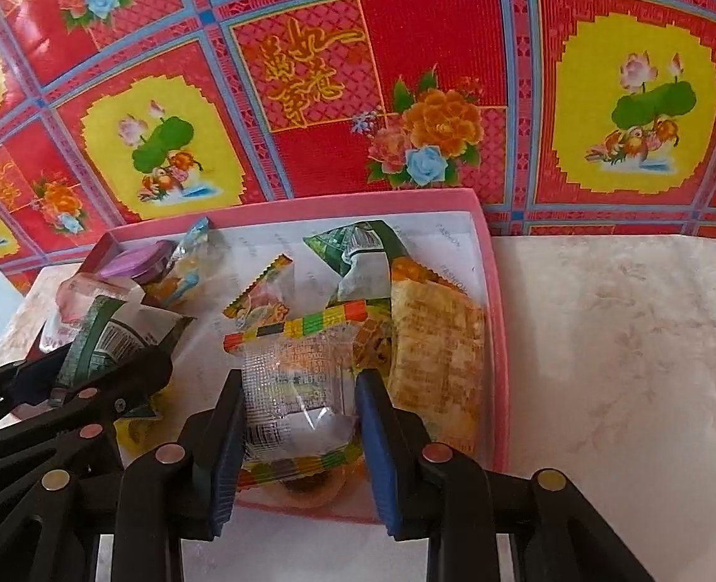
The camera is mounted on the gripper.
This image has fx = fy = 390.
Pixel 186,399 is less than 10 cm from camera, true? (Y/N) -> N
Camera-to-pixel 462,445 range? -> 13.2 cm
Is pixel 609,145 out past 7.1 cm from the camera? (Y/N) -> Y
